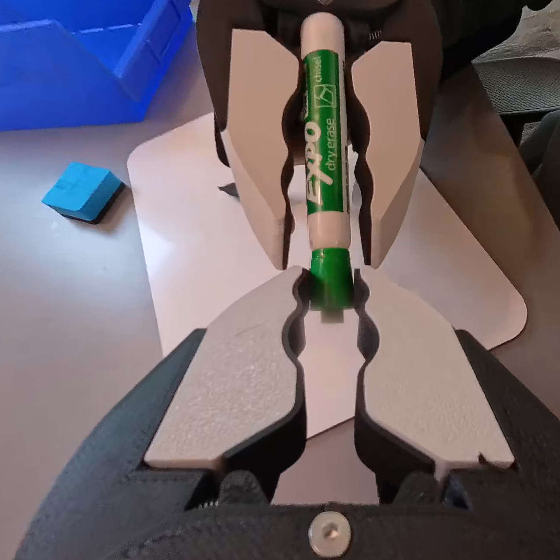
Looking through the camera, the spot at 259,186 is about 13.5 cm away.
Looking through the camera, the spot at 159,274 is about 29.6 cm away.
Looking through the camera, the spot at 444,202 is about 24.7 cm away.
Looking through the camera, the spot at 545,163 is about 25.2 cm away.
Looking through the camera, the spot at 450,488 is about 5.7 cm away.
